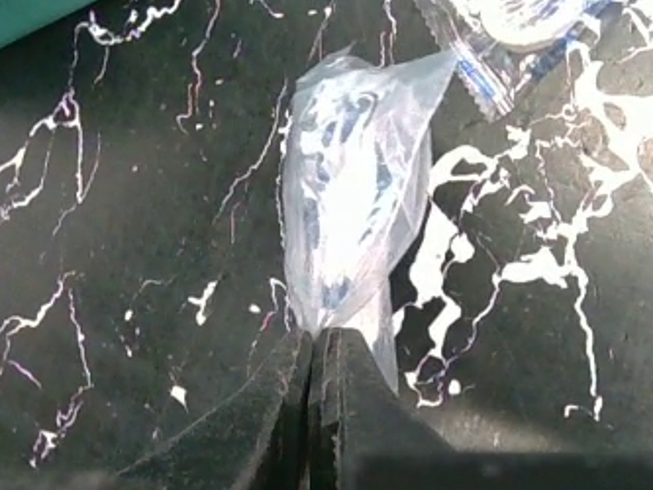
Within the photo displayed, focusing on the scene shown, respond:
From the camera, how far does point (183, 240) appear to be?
0.891 feet

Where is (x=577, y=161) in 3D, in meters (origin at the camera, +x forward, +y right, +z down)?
(0.224, 0.074, -0.024)

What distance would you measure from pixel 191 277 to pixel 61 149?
0.072 meters

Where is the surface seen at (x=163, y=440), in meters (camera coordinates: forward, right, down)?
(0.276, -0.058, 0.069)

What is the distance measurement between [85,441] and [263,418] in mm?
216

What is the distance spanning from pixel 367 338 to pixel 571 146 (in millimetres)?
112

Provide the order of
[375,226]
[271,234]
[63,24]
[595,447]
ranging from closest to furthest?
1. [375,226]
2. [595,447]
3. [271,234]
4. [63,24]

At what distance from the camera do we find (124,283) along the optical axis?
0.281 meters

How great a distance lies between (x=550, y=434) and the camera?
227 mm

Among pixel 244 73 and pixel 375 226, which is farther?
pixel 244 73

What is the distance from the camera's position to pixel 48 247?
0.961 ft

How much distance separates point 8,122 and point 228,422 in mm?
242

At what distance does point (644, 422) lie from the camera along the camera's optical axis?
0.218 metres

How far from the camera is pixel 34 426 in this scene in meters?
0.296

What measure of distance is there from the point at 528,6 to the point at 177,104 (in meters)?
0.124

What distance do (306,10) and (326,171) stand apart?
5.09 inches

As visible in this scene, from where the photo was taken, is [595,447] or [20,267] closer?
[595,447]

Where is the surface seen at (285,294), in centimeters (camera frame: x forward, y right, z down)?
(25.8, -1.4, 1.7)

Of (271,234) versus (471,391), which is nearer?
(471,391)

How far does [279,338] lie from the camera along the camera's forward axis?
259 mm

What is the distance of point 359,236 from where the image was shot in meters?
0.140

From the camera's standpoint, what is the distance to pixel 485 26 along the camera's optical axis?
0.223 meters

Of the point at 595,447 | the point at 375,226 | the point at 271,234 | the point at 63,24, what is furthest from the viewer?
the point at 63,24
